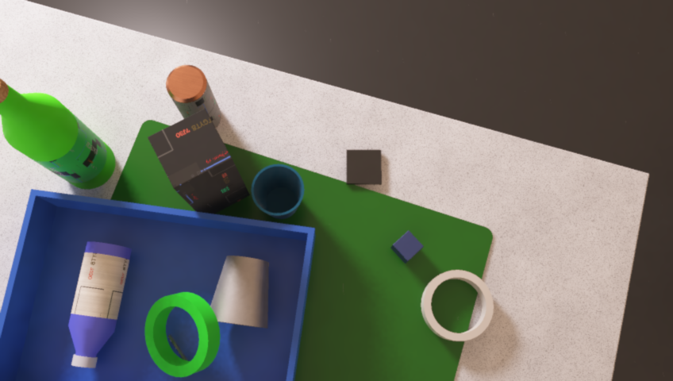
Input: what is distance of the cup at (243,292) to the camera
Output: 0.833m
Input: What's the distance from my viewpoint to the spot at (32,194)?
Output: 0.859m
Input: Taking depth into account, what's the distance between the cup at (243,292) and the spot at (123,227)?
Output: 0.220m
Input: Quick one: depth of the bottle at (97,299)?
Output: 0.845m
